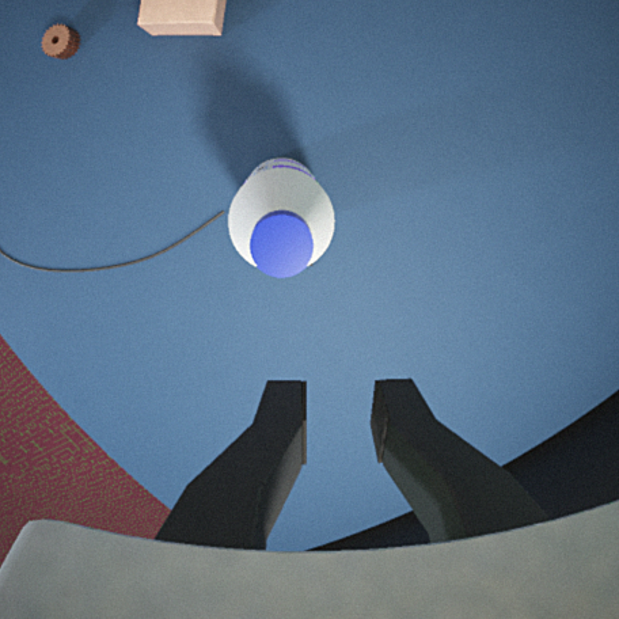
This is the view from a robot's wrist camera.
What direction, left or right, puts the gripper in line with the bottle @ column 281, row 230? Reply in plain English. To line up with the bottle @ column 281, row 230, the gripper must shift left.
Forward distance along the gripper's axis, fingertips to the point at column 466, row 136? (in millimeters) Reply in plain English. The axial distance from the jaws to the point at column 466, row 136 is 267 millimeters.
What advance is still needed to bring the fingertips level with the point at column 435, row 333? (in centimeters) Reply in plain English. In the pointing direction, the distance still to close between the jaws and the point at column 435, row 333 is 27.0 centimeters.
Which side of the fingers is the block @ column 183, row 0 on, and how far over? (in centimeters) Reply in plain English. The left-right offset of the block @ column 183, row 0 with respect to the end effector is 10.1 centimeters left.
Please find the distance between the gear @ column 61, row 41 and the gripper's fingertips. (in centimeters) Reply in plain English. The distance separating the gear @ column 61, row 41 from the fingertips is 35.8 centimeters.
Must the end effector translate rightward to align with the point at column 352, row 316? yes
